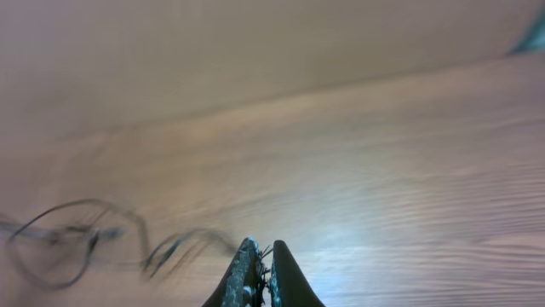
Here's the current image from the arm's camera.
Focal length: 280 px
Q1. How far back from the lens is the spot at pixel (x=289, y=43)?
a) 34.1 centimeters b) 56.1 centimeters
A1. b) 56.1 centimeters

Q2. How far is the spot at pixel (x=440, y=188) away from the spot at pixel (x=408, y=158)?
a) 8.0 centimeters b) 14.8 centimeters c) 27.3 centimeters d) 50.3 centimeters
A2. a) 8.0 centimeters

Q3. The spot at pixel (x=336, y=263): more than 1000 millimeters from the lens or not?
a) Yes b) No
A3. b) No

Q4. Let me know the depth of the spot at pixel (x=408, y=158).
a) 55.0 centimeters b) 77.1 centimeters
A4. a) 55.0 centimeters

